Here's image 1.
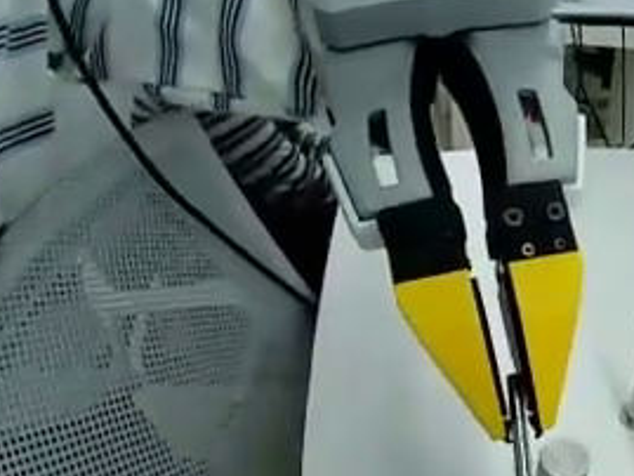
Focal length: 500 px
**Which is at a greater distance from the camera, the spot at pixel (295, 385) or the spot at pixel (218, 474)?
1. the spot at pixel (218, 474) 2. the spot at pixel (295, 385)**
2

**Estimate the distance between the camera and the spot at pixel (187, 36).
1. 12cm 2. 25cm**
2

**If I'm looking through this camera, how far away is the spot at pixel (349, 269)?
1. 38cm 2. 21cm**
1

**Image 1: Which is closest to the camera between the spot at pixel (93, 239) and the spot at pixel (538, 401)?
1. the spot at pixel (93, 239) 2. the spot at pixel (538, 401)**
2

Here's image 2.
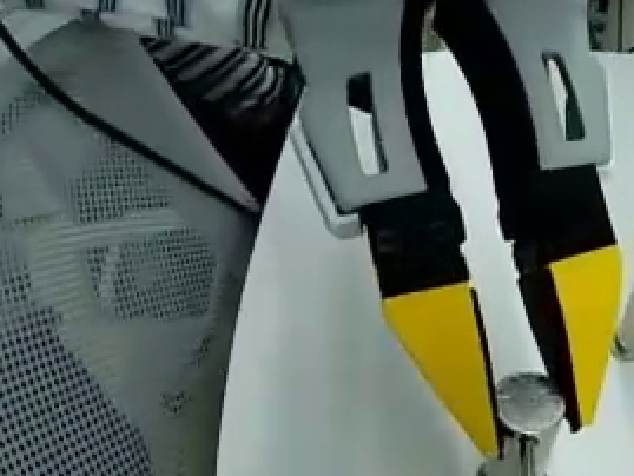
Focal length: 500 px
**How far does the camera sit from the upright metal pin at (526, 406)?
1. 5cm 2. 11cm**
2

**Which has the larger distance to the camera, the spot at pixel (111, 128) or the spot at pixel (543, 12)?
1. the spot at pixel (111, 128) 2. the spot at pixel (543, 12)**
1

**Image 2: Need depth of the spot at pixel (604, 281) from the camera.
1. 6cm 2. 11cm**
2

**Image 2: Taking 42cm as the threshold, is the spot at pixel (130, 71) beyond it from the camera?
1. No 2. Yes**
1

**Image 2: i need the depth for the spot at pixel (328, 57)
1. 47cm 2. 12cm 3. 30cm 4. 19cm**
2

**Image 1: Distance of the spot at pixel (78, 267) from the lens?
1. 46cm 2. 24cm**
2

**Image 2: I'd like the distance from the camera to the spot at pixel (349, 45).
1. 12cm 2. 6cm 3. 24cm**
1

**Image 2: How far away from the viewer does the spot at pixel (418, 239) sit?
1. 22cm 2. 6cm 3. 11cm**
3

